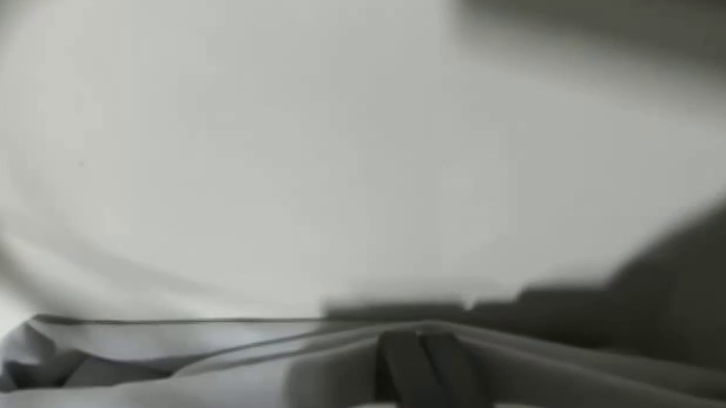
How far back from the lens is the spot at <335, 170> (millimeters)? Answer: About 145 mm from the camera.
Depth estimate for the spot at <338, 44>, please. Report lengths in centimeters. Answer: Roughly 12.8 cm from the viewpoint.
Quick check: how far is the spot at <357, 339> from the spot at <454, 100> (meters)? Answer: Somewhere around 0.057 m.
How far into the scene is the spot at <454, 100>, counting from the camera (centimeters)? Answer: 13.8 cm from the camera.
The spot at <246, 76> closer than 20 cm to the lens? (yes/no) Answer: yes
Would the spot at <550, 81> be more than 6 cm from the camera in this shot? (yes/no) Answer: yes
